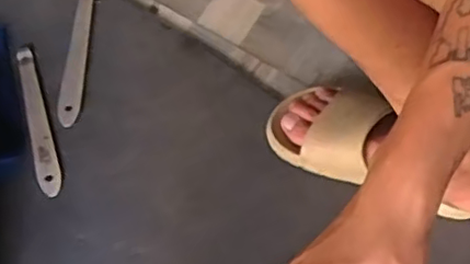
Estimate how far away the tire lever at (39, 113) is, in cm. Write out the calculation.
Endpoints: (23, 46), (54, 198)
Physical span ≈ 19.3 cm
Apparent span = sqrt((54 - 23)^2 + (198 - 46)^2) = 155 px
Focal length ≈ 620 px
Distance from the camera = focal length * physical span / apparent span = 620 * 19.3 / 155 = 77.2 cm
